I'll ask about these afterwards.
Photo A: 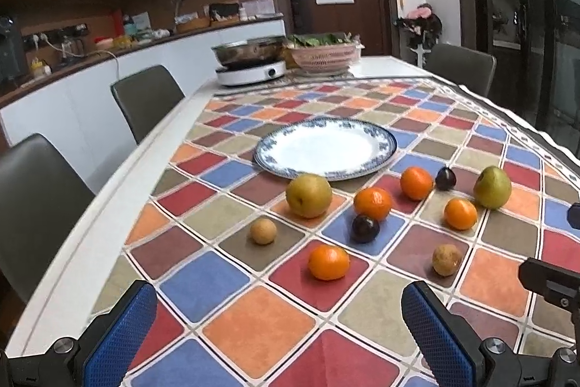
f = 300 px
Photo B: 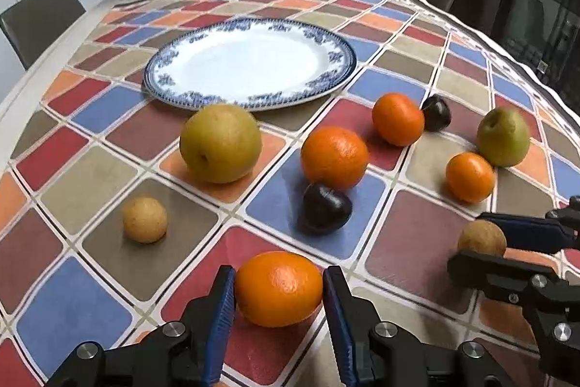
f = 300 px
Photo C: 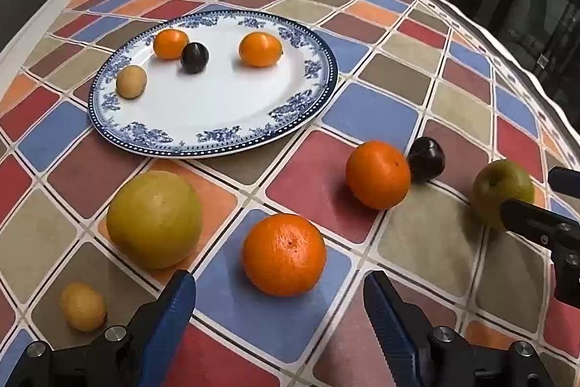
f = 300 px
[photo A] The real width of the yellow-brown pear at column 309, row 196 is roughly 5 centimetres.
